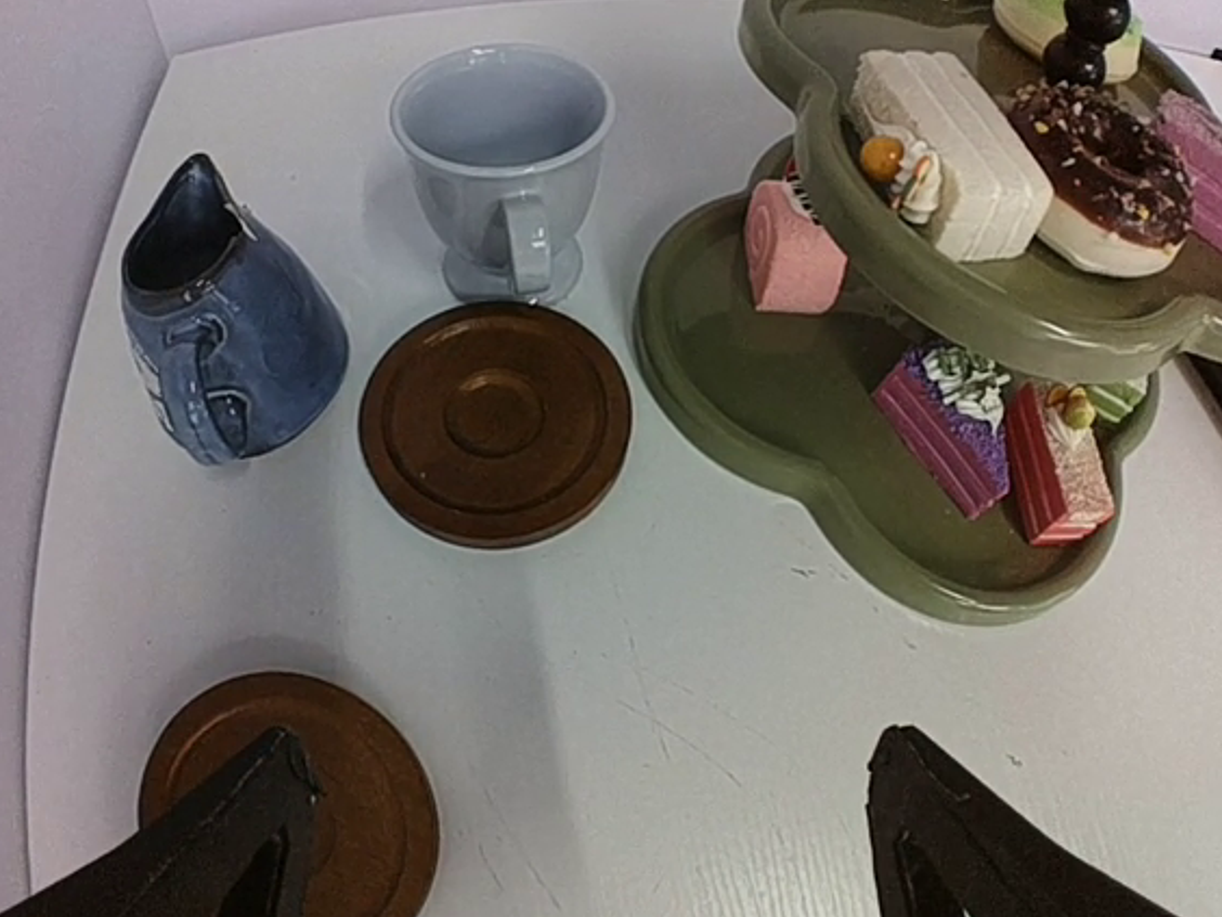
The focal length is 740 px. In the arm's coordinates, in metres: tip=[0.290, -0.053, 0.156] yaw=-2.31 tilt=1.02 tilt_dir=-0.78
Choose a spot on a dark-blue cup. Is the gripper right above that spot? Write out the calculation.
Dark-blue cup: at (239, 341)
Going straight down, the gripper lands at: (566, 802)
Offset right in the image ≈ -0.124 m
Offset up in the image ≈ 0.144 m
Image right, in the arm's axes = (cos(yaw), sin(yaw)) = (cos(-2.31), sin(-2.31)) = (-0.674, -0.739)
Image up, in the arm's axes = (-sin(yaw), cos(yaw)) = (0.739, -0.674)
Move = offset right × image right + offset up × image up = -0.124 × (-0.674, -0.739) + 0.144 × (0.739, -0.674) = (0.190, -0.005) m
Goal = tip + move = (0.290, -0.053) + (0.190, -0.005) = (0.480, -0.058) m
Distance to move = √(0.190² + (-0.005)²) = 0.190 m
Lined up (within 0.02 m)? 0.190 ≥ 0.02, so no
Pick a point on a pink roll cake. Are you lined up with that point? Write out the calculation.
Pink roll cake: at (798, 265)
Going straight down, the gripper lands at: (566, 802)
Offset right in the image ≈ 0.098 m
Offset up in the image ≈ 0.216 m
Image right, in the arm's axes = (cos(yaw), sin(yaw)) = (cos(-2.31), sin(-2.31)) = (-0.674, -0.739)
Image up, in the arm's axes = (-sin(yaw), cos(yaw)) = (0.739, -0.674)
Move = offset right × image right + offset up × image up = 0.098 × (-0.674, -0.739) + 0.216 × (0.739, -0.674) = (0.094, -0.218) m
Goal = tip + move = (0.290, -0.053) + (0.094, -0.218) = (0.384, -0.271) m
Distance to move = √(0.094² + (-0.218)²) = 0.237 m
Lined up (within 0.02 m)? 0.237 ≥ 0.02, so no
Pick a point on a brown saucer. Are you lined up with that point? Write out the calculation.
Brown saucer: at (495, 423)
Going straight down, the gripper lands at: (566, 802)
Offset right in the image ≈ -0.031 m
Offset up in the image ≈ 0.144 m
Image right, in the arm's axes = (cos(yaw), sin(yaw)) = (cos(-2.31), sin(-2.31)) = (-0.674, -0.739)
Image up, in the arm's axes = (-sin(yaw), cos(yaw)) = (0.739, -0.674)
Move = offset right × image right + offset up × image up = -0.031 × (-0.674, -0.739) + 0.144 × (0.739, -0.674) = (0.127, -0.074) m
Goal = tip + move = (0.290, -0.053) + (0.127, -0.074) = (0.417, -0.127) m
Distance to move = √(0.127² + (-0.074)²) = 0.147 m
Lined up (within 0.02 m)? 0.147 ≥ 0.02, so no
